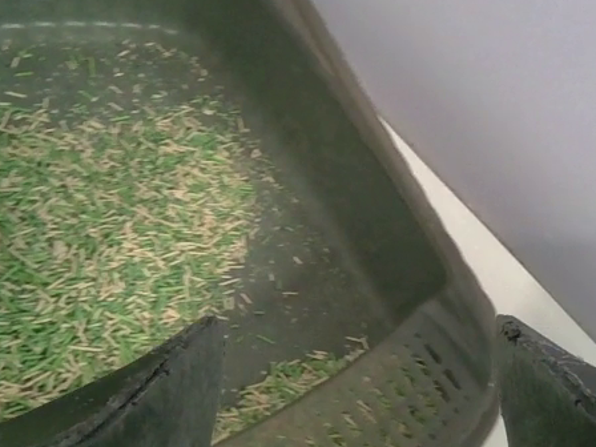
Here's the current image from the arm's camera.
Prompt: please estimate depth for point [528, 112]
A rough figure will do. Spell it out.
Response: eighteen inches

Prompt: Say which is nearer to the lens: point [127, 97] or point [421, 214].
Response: point [421, 214]

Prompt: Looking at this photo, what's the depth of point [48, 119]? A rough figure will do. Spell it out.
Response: thirteen inches

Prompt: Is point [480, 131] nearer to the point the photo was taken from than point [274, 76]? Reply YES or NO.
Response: NO

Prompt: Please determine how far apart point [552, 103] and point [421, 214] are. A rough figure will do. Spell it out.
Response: eight inches

